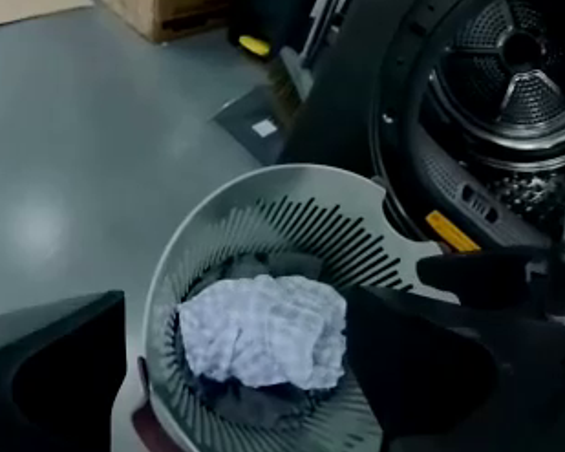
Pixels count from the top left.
(1) Report the point-to-point distance between the cloth located at (x=260, y=332) and the spot at pixel (x=388, y=33).
A: 37.7 cm
B: 26.6 cm
Solution: A
(2) Looking at this photo, what's the depth of the spot at pixel (x=346, y=266)?
A: 48.2 cm
B: 103.6 cm
Solution: A
(3) Estimate the camera's range to the cloth located at (x=260, y=332).
A: 18.7 cm
B: 61.3 cm
C: 33.9 cm
D: 10.3 cm
Solution: C
(4) Which has the larger distance to the camera, the spot at pixel (x=251, y=44) or the spot at pixel (x=282, y=247)?
A: the spot at pixel (x=251, y=44)
B: the spot at pixel (x=282, y=247)
Solution: A
(5) What's the distance from my viewpoint to the spot at pixel (x=388, y=33)?
A: 38.2 cm
B: 17.7 cm
C: 56.0 cm
D: 26.0 cm
Solution: D
(6) Between the spot at pixel (x=125, y=39) and the spot at pixel (x=267, y=333), what's closest to the camera?
A: the spot at pixel (x=267, y=333)
B: the spot at pixel (x=125, y=39)
Solution: A
(7) Give me the depth of the spot at pixel (x=430, y=97).
A: 64.8 cm
B: 31.3 cm
C: 15.1 cm
D: 134.3 cm
Solution: A
